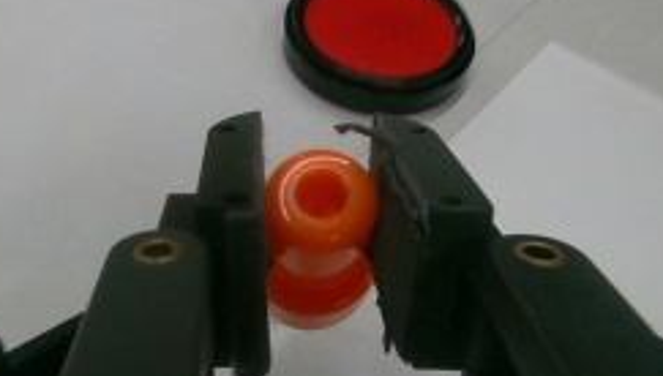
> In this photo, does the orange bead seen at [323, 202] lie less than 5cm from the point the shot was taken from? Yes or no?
No.
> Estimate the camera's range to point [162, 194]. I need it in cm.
Around 17.6cm.
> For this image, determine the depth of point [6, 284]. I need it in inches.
Around 6.0in.
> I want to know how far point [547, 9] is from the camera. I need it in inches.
Around 10.1in.
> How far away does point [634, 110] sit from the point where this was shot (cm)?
Around 22.7cm.
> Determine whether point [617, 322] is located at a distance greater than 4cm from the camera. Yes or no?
Yes.
